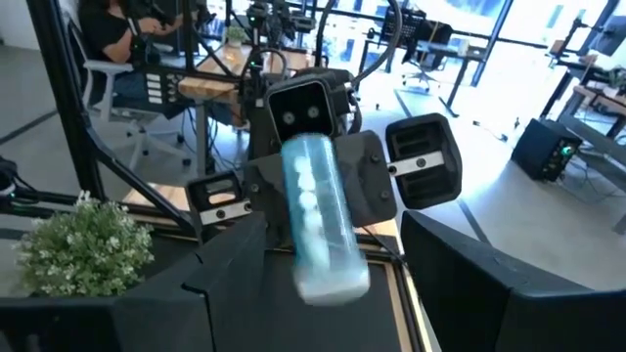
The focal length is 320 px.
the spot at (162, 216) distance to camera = 2.6 feet
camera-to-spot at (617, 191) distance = 10.2 feet
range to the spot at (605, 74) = 10.2 feet
